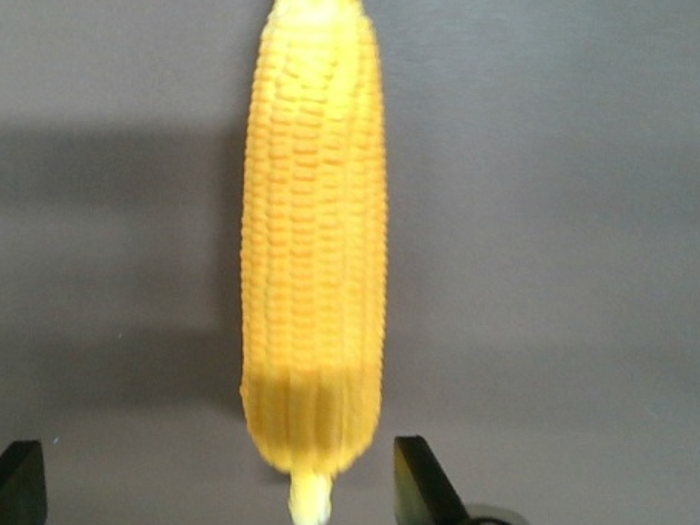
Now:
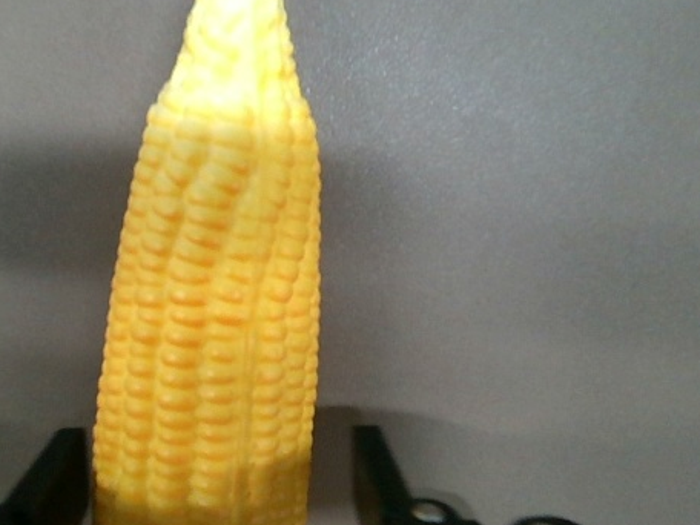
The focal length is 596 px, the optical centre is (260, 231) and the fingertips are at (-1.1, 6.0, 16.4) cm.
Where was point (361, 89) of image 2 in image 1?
[399, 7]
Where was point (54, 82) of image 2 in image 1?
[179, 25]
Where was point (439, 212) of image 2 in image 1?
[461, 92]
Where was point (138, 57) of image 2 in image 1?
[238, 1]
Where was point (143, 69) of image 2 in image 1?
[242, 11]
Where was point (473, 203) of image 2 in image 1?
[485, 82]
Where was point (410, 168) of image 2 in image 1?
[438, 61]
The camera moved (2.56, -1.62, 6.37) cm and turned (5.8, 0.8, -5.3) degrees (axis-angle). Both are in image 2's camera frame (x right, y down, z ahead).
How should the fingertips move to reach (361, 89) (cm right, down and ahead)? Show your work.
Same point in image 1: (399, 7)
Lens distortion: small
With the camera's turn undone = (399, 7) rotated by (-5.8, -0.8, 5.3) degrees = (403, 87)
Parallax in x = 403 − 361 = 42 px
Pixels from centre = 403 − 260 = 143 px
Depth = (focal length × move right − pixels from centre × move ahead) / parallax = (596 × 2.56 − 143 × 6.37) / 42 = (1525.76 − 910.91) / 42 = 614.85 / 42 = 14.6 cm
Right of the camera = (x − centre x) × depth / focal length = (361 − 260) × 14.6 / 596 = 2.5 cm
Down from the camera = (y − centre y) × depth / focal length = (89 − 231) × 14.6 / 596 = -3.5 cm
From the fingertips = (right, down, depth) − fingertips = (2.5, -3.5, 14.6) − (-1.1, 6.0, 16.4) = (3.6, -9.5, -1.8) cm
Would the fingertips close on that exact spot? no
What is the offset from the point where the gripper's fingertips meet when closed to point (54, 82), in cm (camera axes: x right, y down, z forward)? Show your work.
Same point in image 1: (179, 25)
Lens distortion: small
With the camera's turn undone = (179, 25) rotated by (-5.8, -0.8, 5.3) degrees = (189, 83)
Parallax in x = 189 − 54 = 135 px
Pixels from centre = 189 − 260 = -71 px
Depth = (focal length × move right − pixels from centre × move ahead) / parallax = (596 × 2.56 − (-71) × 6.37) / 135 = (1525.76 − (-452.27)) / 135 = 1978.03 / 135 = 14.7 cm
Right of the camera = (x − centre x) × depth / focal length = (54 − 260) × 14.7 / 596 = -5.1 cm
Down from the camera = (y − centre y) × depth / focal length = (82 − 231) × 14.7 / 596 = -3.7 cm
From the fingertips = (right, down, depth) − fingertips = (-5.1, -3.7, 14.7) − (-1.1, 6.0, 16.4) = (-4.0, -9.7, -1.7) cm
Would the fingertips close on that exact spot? no
